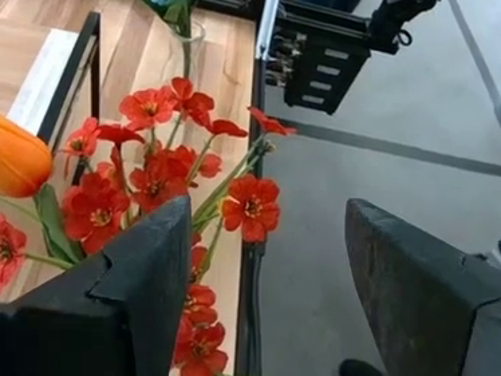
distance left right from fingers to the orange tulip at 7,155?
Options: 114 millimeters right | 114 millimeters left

114 millimeters left

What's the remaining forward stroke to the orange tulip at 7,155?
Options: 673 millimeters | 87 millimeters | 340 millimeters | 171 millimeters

87 millimeters

